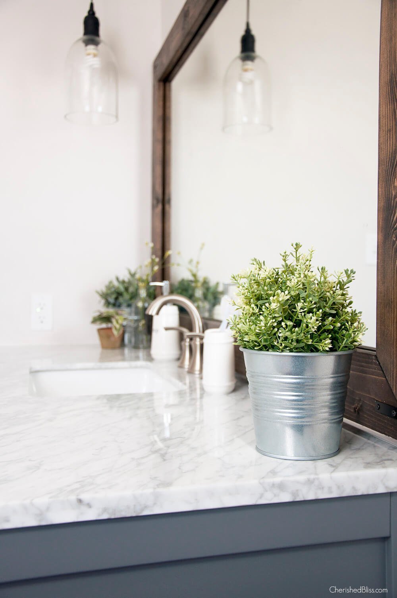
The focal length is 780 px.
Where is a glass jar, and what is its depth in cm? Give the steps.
Location: (136, 322)
Edges: (135, 348), (140, 288)
Apparent size = √((140 - 135)² + (348 - 288)²) = 60 px
Actual size ≈ 15.2 cm
Depth = focal length × actual size / apparent size = 780 × 15.2 / 60 = 197.6 cm
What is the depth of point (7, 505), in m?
0.969
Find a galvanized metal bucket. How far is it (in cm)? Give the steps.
Location: (297, 402)
Edges: (293, 353), (303, 459)
Apparent size = √((303 - 293)² + (459 - 353)²) = 106 px
Actual size ≈ 14.4 cm
Depth = focal length × actual size / apparent size = 780 × 14.4 / 106 = 106.0 cm
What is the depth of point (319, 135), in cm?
127.3
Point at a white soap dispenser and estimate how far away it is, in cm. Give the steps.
Location: (161, 336)
Edges: (165, 280), (165, 360)
Apparent size = 360 - 280 = 80 px
Actual size ≈ 18.2 cm
Depth = focal length × actual size / apparent size = 780 × 18.2 / 80 = 177.4 cm
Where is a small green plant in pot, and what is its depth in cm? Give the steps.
Location: (297, 352)
Edges: (293, 244), (301, 458)
Apparent size = √((301 - 293)² + (458 - 244)²) = 214 px
Actual size ≈ 28.7 cm
Depth = focal length × actual size / apparent size = 780 × 28.7 / 214 = 104.6 cm
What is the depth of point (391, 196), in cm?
109.2
